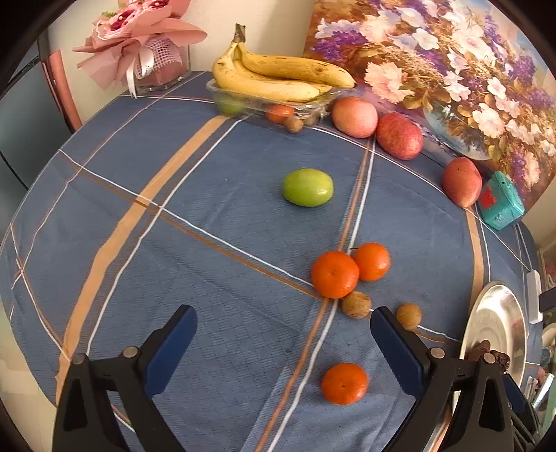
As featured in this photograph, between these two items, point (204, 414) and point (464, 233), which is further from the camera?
point (464, 233)

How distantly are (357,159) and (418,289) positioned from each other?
18.5 cm

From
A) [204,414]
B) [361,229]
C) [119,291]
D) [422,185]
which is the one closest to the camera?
[204,414]

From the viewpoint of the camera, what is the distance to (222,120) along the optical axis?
0.281 m

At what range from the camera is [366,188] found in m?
0.242

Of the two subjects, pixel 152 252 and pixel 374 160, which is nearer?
pixel 152 252

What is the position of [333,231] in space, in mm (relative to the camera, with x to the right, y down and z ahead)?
(54, -13, 215)

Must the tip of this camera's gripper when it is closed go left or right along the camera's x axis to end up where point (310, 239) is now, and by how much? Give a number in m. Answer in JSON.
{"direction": "right", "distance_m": 0.029}

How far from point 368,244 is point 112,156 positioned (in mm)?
381

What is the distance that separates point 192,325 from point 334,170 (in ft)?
0.763

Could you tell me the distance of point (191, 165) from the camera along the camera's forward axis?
236mm

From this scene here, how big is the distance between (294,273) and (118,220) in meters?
0.209

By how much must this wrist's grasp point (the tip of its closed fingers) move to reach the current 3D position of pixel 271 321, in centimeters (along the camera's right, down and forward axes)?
(-0.8, 3.0, 4.1)

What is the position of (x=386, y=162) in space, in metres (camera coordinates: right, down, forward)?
(0.156, -0.120, 0.271)

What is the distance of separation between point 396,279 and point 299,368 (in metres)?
0.132

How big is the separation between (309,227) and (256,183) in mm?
78

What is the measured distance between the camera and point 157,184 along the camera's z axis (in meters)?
0.220

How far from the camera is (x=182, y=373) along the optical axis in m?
0.142

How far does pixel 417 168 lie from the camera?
0.283 meters

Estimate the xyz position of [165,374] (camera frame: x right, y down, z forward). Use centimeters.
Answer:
(-4.7, 5.3, 6.5)

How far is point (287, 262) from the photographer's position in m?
0.196

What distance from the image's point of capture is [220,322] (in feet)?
0.548

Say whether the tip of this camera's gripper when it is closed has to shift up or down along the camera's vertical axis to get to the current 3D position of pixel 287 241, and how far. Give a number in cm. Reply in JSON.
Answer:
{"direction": "up", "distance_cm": 3.7}

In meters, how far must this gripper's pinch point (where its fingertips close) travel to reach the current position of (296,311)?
0.054

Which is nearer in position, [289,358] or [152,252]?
[289,358]

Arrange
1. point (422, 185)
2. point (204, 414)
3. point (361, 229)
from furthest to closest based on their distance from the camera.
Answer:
point (422, 185)
point (361, 229)
point (204, 414)

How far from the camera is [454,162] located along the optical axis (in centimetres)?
23.9
